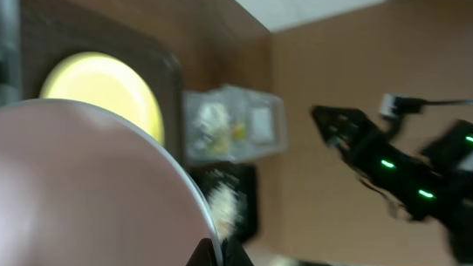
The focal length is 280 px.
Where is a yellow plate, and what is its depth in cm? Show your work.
Position in the image: (90, 78)
Opposite edges: (54, 68), (158, 109)
Size in pixels = sqrt((158 - 54)^2 + (109 - 68)^2) = 112 px
Actual size: about 15.2 cm
Distance = focal length * actual size / size in pixels = 280 * 15.2 / 112 = 38.0 cm
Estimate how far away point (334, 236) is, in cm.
93.4
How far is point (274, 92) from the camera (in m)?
0.995
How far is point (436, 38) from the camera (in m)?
0.752
